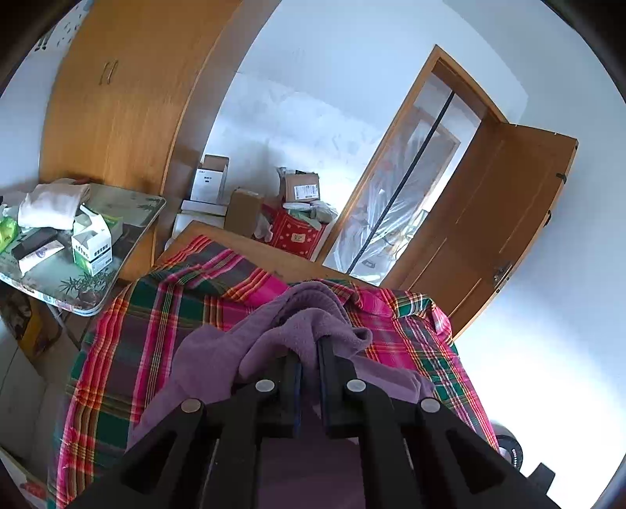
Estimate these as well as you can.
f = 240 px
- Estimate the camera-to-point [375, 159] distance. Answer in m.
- 1.34 m
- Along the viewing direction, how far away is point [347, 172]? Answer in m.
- 1.38 m
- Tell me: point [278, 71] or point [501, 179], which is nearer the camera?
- point [278, 71]
